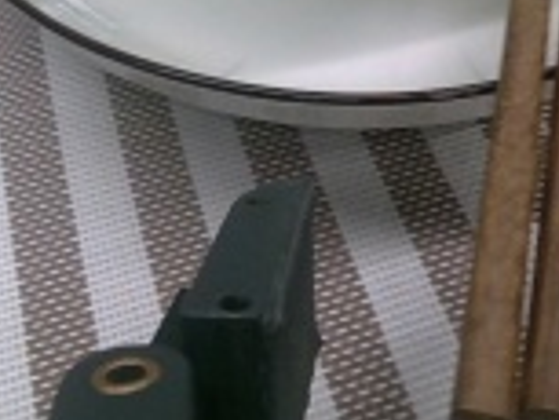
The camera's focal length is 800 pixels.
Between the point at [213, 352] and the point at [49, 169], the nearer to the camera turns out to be the point at [213, 352].
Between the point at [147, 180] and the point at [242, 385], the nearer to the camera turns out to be the point at [242, 385].
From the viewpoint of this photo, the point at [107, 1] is one hundred seventy millimetres away.
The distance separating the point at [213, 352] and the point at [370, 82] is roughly ninety-two millimetres.
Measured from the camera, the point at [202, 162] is one hundred fifty-seven millimetres away.
